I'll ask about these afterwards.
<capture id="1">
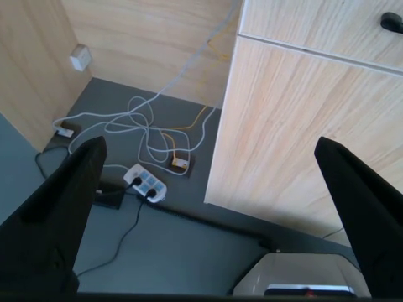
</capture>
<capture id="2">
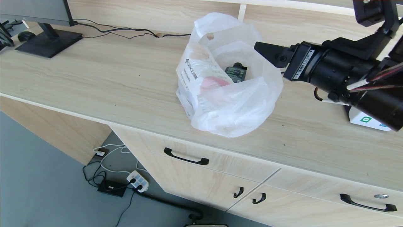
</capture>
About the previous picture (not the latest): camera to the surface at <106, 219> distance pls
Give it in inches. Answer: 38.0
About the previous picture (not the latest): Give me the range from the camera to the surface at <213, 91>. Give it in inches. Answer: 44.1
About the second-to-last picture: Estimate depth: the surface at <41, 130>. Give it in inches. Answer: 40.4
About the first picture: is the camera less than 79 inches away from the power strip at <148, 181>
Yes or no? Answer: yes
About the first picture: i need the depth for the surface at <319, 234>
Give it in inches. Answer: 37.3
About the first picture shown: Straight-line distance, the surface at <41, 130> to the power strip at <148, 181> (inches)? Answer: 17.7
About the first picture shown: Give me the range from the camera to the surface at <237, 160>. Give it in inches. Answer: 26.6
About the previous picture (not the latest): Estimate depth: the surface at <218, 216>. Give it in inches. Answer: 39.6
